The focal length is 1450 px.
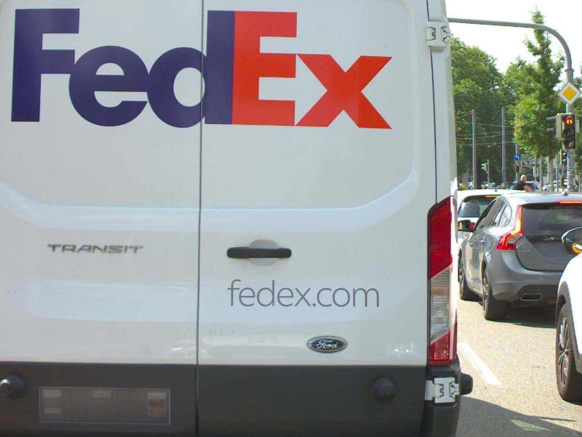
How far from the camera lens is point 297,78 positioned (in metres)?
5.37

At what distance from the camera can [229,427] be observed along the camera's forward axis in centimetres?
521

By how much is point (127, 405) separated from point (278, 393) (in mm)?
585

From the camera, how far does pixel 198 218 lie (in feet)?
17.4

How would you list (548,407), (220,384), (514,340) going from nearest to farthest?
(220,384), (548,407), (514,340)

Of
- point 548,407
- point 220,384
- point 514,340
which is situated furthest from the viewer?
point 514,340

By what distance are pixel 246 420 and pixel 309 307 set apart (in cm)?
47

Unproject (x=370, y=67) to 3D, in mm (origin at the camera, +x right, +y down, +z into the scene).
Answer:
(299, -560, 5407)

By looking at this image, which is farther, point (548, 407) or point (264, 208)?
point (548, 407)

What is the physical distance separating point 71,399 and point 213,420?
548 millimetres

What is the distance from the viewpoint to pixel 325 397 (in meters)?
5.23

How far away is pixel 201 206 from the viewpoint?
5346 millimetres

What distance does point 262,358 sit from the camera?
5.25 meters

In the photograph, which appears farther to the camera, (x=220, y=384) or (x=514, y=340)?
(x=514, y=340)

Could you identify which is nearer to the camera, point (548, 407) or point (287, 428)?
point (287, 428)

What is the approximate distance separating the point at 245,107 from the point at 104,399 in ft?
3.91

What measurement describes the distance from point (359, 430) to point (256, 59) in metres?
1.40

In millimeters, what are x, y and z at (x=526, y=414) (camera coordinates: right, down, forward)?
(1607, 1329, 9866)

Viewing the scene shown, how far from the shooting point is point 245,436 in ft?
17.2

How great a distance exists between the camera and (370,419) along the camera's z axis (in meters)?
5.28

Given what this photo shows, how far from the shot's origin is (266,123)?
17.5ft

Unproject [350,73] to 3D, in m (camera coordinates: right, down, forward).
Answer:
(0.22, -0.54, 5.38)

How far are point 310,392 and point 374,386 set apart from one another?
233 mm
